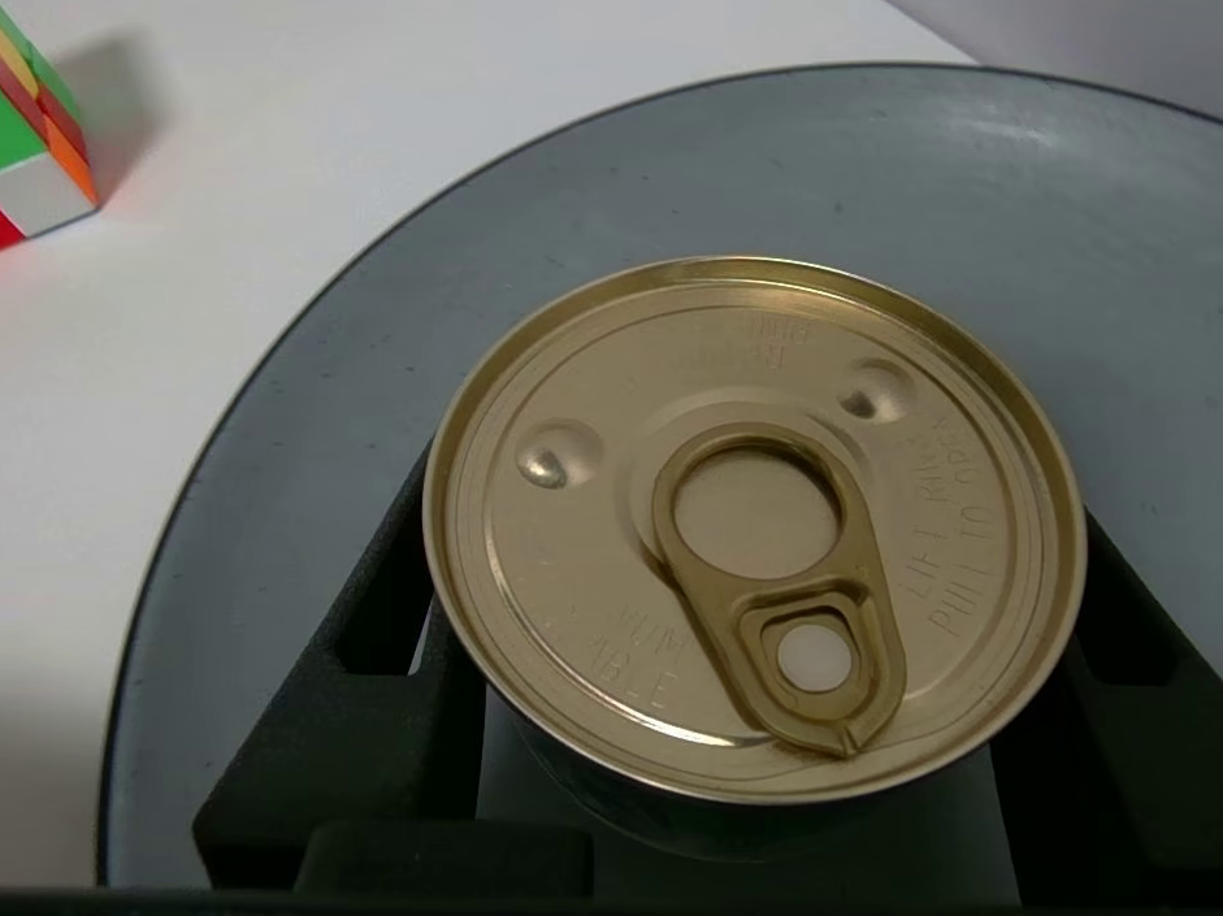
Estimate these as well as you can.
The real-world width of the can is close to 2.8 inches.
